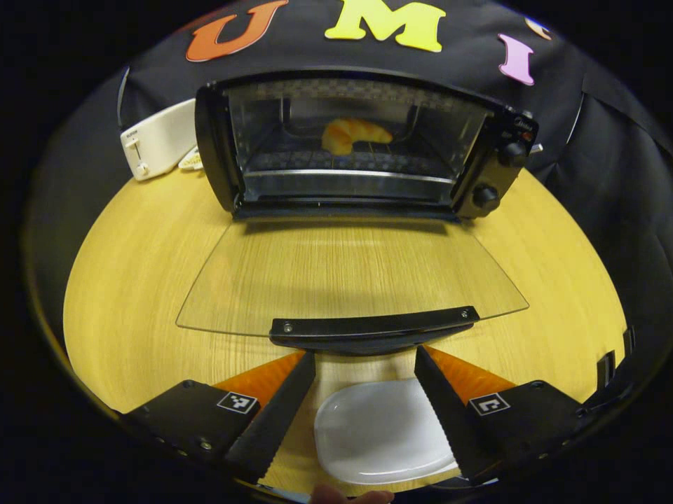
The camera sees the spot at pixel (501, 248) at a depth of 22 cm.
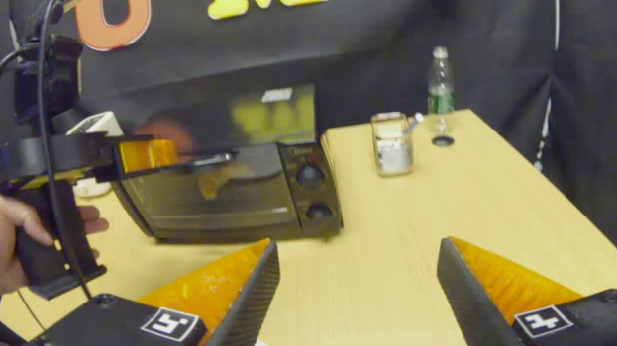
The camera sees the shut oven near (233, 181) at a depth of 44 cm.
